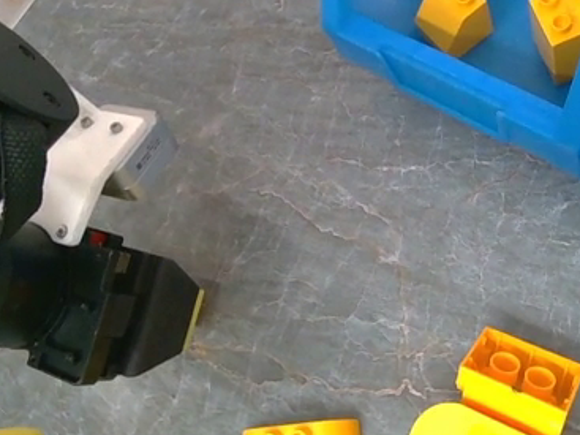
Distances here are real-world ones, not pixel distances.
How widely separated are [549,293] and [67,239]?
223mm

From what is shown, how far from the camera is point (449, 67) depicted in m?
0.29

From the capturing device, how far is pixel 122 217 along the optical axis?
0.42 m

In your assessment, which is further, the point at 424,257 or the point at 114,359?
the point at 424,257

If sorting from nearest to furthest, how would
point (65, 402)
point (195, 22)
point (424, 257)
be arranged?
point (424, 257) → point (65, 402) → point (195, 22)

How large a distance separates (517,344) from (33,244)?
21.7 centimetres

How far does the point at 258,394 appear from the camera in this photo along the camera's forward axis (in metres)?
0.34

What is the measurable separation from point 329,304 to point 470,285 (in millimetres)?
77

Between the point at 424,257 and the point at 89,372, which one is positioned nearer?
the point at 89,372

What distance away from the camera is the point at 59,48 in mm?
506

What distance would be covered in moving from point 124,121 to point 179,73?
0.17 m

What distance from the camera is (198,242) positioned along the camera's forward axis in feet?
1.27

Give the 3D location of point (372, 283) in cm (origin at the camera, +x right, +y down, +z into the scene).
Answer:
(4.5, 3.6, 33.0)

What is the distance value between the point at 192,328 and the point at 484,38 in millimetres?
230

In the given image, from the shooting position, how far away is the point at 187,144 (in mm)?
417

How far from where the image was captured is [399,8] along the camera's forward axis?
1.145 feet

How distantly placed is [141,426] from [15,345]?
0.363 ft

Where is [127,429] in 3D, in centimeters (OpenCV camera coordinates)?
(-9.3, 12.3, 36.7)

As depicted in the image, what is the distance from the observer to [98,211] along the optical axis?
0.43 metres

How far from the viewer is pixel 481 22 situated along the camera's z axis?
33.1 cm

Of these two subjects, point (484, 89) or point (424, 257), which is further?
point (424, 257)

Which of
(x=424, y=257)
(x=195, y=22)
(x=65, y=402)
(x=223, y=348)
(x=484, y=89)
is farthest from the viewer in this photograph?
(x=195, y=22)

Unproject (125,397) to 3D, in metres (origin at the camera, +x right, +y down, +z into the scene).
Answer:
(-0.096, 0.107, 0.374)
